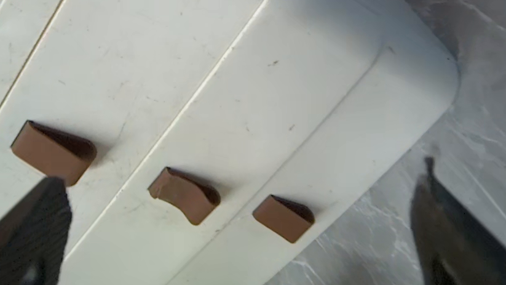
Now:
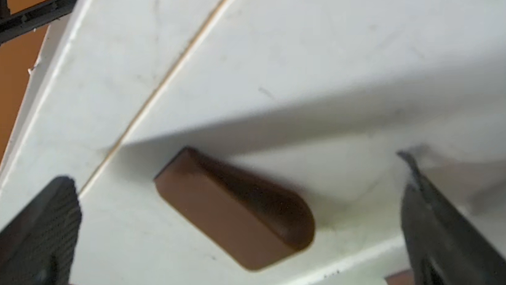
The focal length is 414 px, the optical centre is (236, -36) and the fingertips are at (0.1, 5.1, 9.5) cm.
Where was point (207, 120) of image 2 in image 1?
[35, 108]
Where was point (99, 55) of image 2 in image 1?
out of view
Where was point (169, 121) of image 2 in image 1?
[18, 105]
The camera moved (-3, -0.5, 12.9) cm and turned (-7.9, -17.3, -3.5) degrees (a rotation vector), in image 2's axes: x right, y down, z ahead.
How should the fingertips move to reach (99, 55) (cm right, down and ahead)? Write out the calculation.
Same point in image 1: out of view, so can't triangulate
Estimated depth ≈ 9.9 cm
Right of the camera ≈ -3.3 cm
Down from the camera ≈ 2.0 cm
Offset = (right, down, depth) - fingertips = (-3.3, 2.0, 9.9) - (0.1, 5.1, 9.5) = (-3.4, -3.1, 0.4) cm
Between the fingers? no
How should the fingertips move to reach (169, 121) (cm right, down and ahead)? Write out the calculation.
Same point in image 1: (18, 105)
Lens distortion: small
Without the rotation = (18, 105) rotated by (7.9, 17.3, 3.5) degrees = (159, 25)
Disparity in y = 25 - 121 = -96 px
Pixels from centre = 25 - (-36) = 61 px
Depth = (focal length * move down - pixels from centre * move ahead) / disparity = (414 * (-0.5) - 61 * 12.9) / (-96) = (-207 - 786.9) / (-96) = -993.9 / (-96) = 10.4 cm
Right of the camera ≈ -1.7 cm
Down from the camera ≈ 3.7 cm
Offset = (right, down, depth) - fingertips = (-1.7, 3.7, 10.4) - (0.1, 5.1, 9.5) = (-1.8, -1.4, 0.9) cm
Between the fingers? maybe
